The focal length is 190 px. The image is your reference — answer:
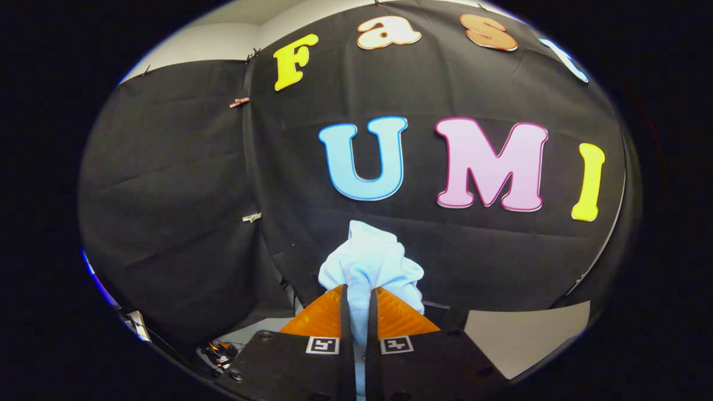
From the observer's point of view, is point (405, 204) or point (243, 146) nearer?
point (405, 204)

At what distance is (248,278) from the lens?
0.944 metres

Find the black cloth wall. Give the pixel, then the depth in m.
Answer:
[451, 252], 0.600 m

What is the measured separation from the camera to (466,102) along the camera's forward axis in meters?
0.422

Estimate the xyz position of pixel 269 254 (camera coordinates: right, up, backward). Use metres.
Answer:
(-0.517, -0.359, -1.031)

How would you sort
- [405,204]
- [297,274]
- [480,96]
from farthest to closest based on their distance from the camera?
[297,274]
[405,204]
[480,96]

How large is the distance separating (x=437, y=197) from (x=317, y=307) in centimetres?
55.7

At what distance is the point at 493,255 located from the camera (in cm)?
51.9

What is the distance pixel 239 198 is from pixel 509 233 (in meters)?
1.182

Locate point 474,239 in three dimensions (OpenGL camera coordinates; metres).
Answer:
(0.392, -0.147, -0.547)

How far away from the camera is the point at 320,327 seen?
7.5 cm

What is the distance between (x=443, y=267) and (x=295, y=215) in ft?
2.319

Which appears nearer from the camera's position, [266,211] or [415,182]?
[415,182]

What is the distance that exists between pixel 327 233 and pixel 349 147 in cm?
43.8

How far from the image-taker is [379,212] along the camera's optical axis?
0.688 meters

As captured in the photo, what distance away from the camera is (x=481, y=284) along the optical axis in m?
0.569

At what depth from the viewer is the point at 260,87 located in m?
0.756

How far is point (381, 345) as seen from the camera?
5.8 cm
